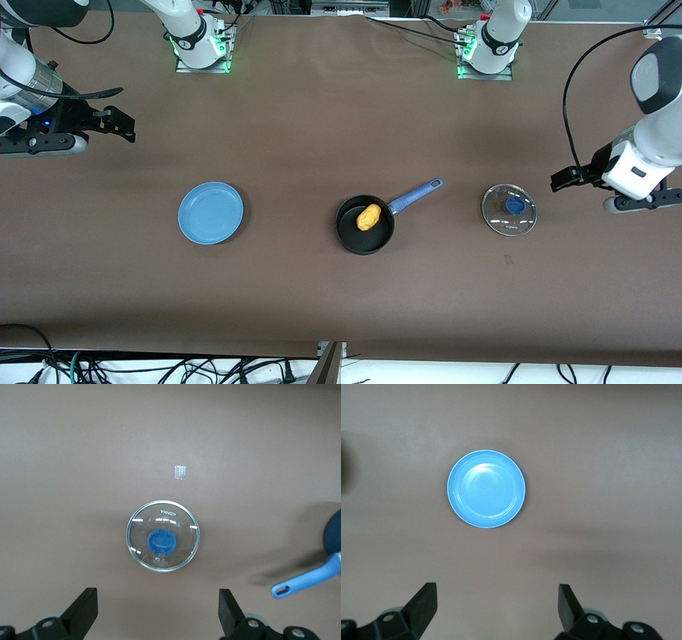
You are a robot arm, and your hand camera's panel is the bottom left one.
1. Quick one: is the lid at (163, 543) under 30 cm wide?
yes
